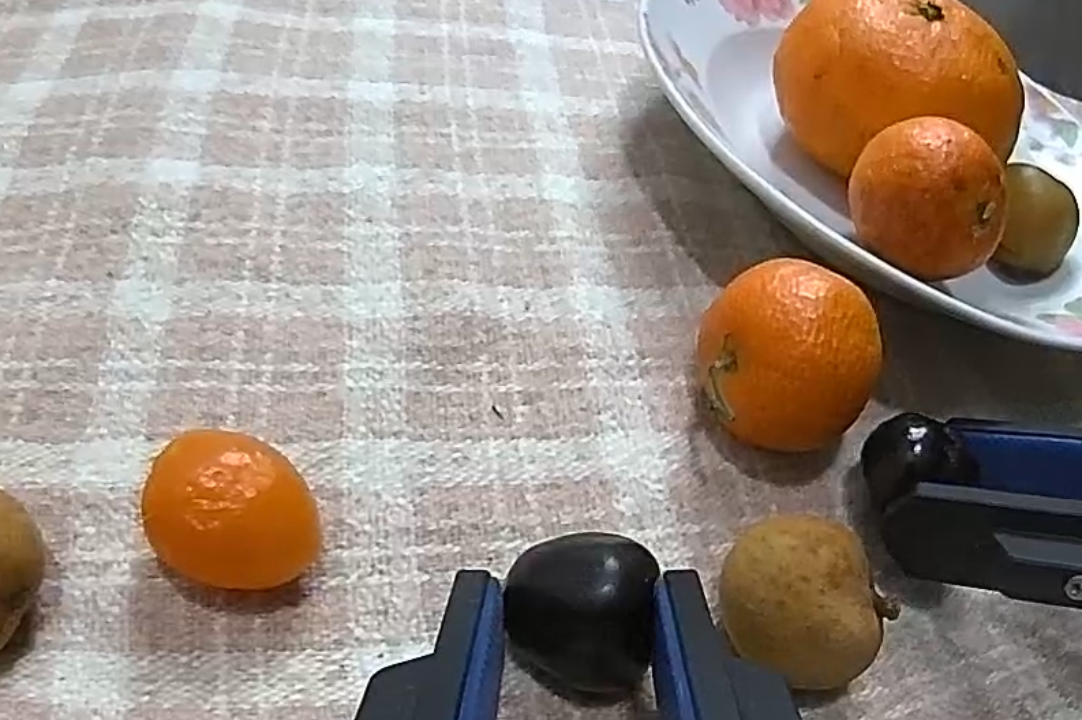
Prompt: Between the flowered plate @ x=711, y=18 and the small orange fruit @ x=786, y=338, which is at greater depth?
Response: The flowered plate.

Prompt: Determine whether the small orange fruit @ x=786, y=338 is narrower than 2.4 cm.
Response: No.

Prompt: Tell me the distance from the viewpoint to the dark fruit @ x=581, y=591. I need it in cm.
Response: 11.6 cm.

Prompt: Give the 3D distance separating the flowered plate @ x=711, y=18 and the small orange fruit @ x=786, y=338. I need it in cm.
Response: 13.7 cm.

